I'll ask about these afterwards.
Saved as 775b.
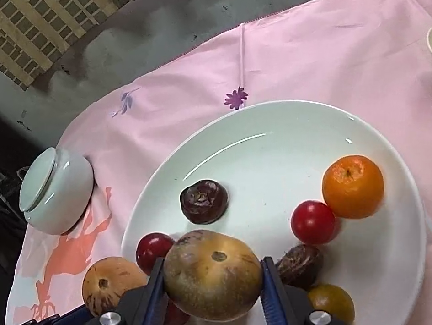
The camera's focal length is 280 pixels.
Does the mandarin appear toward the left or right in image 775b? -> Right
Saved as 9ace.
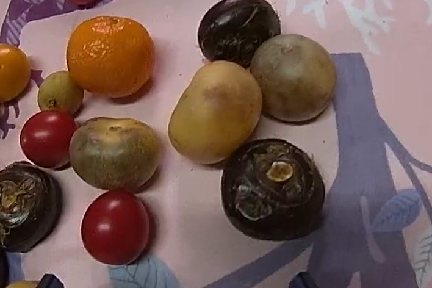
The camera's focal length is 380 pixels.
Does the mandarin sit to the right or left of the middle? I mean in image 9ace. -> Left
